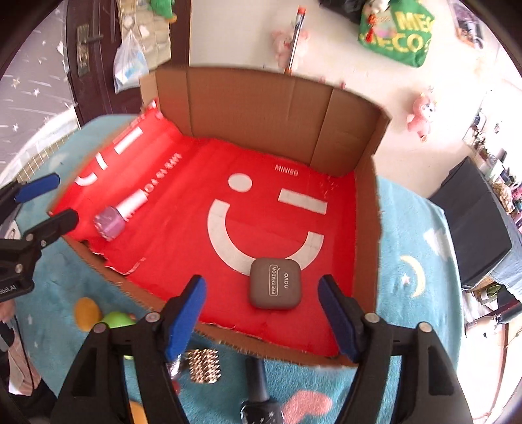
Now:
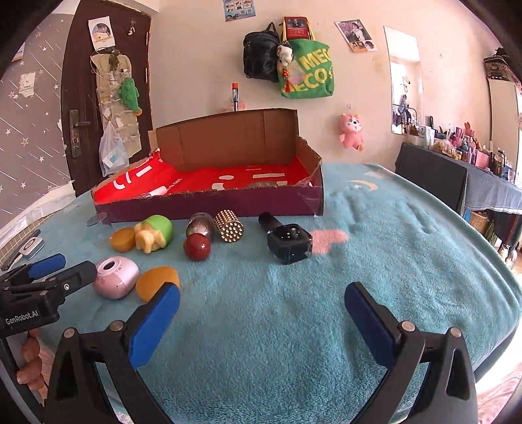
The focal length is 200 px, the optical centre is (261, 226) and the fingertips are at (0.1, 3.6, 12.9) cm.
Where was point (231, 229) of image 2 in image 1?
[208, 372]
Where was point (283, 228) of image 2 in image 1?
[259, 410]
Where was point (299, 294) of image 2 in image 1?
out of view
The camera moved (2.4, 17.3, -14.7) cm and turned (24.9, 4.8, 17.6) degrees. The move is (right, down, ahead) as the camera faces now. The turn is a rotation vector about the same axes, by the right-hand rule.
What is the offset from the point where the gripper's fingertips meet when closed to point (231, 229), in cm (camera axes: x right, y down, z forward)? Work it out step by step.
In image 1: (208, 372)
Lens distortion: too large to triangulate
Depth by eye ≈ 20.1 cm
Right of the camera = (x − centre x) × depth ÷ focal length = (231 − 261) × 20.1 ÷ 200 = -3.0 cm
Down from the camera = (y − centre y) × depth ÷ focal length = (229 − 226) × 20.1 ÷ 200 = 0.3 cm
From the fingertips = (right, down, depth) − fingertips = (-3.0, 0.3, 20.1) − (0.1, 3.6, 12.9) = (-3.1, -3.3, 7.2) cm
Between the fingers? no
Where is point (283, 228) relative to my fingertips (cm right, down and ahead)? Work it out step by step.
In image 1: (259, 410)
Lens distortion: too large to triangulate
Depth by eye ≈ 18.7 cm
Right of the camera = (x − centre x) × depth ÷ focal length = (283 − 261) × 18.7 ÷ 200 = 2.1 cm
Down from the camera = (y − centre y) × depth ÷ focal length = (228 − 226) × 18.7 ÷ 200 = 0.2 cm
From the fingertips = (right, down, depth) − fingertips = (2.1, 0.2, 18.7) − (0.1, 3.6, 12.9) = (2.0, -3.4, 5.8) cm
Between the fingers? no
